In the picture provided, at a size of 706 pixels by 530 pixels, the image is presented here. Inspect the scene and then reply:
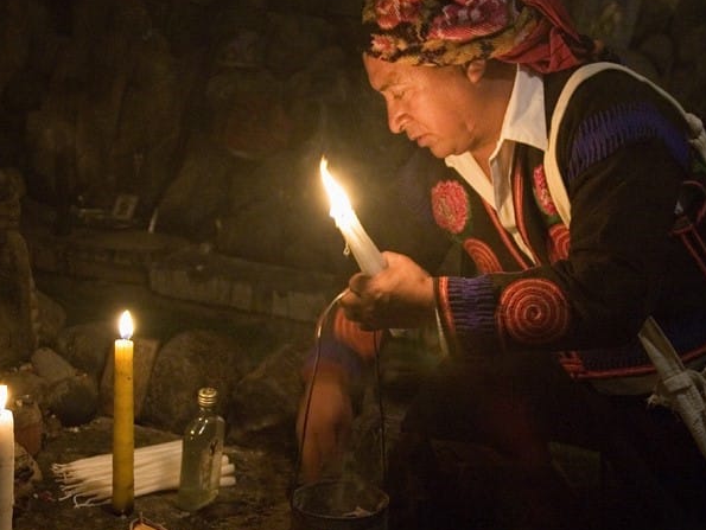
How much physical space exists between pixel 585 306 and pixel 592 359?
49cm

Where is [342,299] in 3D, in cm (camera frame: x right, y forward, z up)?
(-3, 345, -10)

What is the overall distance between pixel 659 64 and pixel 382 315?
13.3 ft

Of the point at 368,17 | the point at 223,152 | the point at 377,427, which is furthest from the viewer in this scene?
the point at 223,152

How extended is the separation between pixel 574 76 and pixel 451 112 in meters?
0.36

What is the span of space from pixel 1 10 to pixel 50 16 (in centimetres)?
31

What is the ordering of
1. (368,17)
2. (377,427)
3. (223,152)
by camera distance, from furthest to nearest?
1. (223,152)
2. (377,427)
3. (368,17)

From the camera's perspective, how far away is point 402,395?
490 centimetres

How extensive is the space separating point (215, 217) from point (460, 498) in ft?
9.54

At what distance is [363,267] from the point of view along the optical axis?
332 centimetres

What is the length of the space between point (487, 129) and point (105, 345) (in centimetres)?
230

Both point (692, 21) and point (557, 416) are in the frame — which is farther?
point (692, 21)

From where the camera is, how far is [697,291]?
138 inches

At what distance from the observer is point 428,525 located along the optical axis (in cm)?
387

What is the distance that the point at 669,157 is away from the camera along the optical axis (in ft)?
10.7

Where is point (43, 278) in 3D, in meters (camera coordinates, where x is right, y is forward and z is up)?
(-1.61, 6.11, -0.07)

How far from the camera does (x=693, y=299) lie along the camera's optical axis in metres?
3.50

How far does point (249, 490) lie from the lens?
159 inches

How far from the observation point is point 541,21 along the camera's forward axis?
342 cm

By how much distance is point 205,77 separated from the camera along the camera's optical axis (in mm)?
6859

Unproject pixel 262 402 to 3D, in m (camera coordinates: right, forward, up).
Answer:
(-0.35, 4.51, -0.53)

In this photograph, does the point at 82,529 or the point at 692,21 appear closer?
the point at 82,529

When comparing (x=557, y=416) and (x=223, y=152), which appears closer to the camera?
(x=557, y=416)
